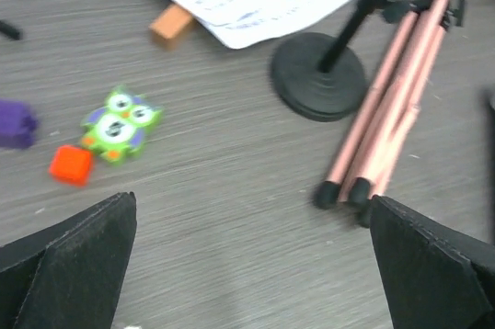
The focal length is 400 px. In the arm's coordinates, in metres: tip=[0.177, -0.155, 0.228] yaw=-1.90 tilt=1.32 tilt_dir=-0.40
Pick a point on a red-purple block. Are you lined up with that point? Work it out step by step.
Red-purple block: pixel (2, 123)
Where the gripper would land if lowered vertically: (192, 284)
Offset right in the picture ≈ -0.167 m
Offset up in the picture ≈ 0.117 m
Picture right, in the arm's axes = (cos(yaw), sin(yaw)) = (cos(-1.90), sin(-1.90)) = (-0.323, -0.946)
Picture up, in the arm's axes = (-sin(yaw), cos(yaw)) = (0.946, -0.323)
Move = offset right × picture right + offset up × picture up = -0.167 × (-0.323, -0.946) + 0.117 × (0.946, -0.323) = (0.165, 0.120) m
New position = tip + move = (0.177, -0.155) + (0.165, 0.120) = (0.342, -0.035) m
Length of the move = √(0.165² + 0.120²) = 0.204 m
Lined up (within 0.02 m)? 0.204 ≥ 0.02, so no
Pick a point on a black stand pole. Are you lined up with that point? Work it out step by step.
Black stand pole: pixel (316, 69)
Where the gripper would land if lowered vertically: (192, 284)
Offset right in the picture ≈ 0.117 m
Offset up in the picture ≈ 0.225 m
Picture right, in the arm's axes = (cos(yaw), sin(yaw)) = (cos(-1.90), sin(-1.90)) = (-0.323, -0.946)
Picture up, in the arm's axes = (-sin(yaw), cos(yaw)) = (0.946, -0.323)
Move = offset right × picture right + offset up × picture up = 0.117 × (-0.323, -0.946) + 0.225 × (0.946, -0.323) = (0.175, -0.183) m
New position = tip + move = (0.177, -0.155) + (0.175, -0.183) = (0.352, -0.338) m
Length of the move = √(0.175² + (-0.183)²) = 0.253 m
Lined up (within 0.02 m)? 0.253 ≥ 0.02, so no
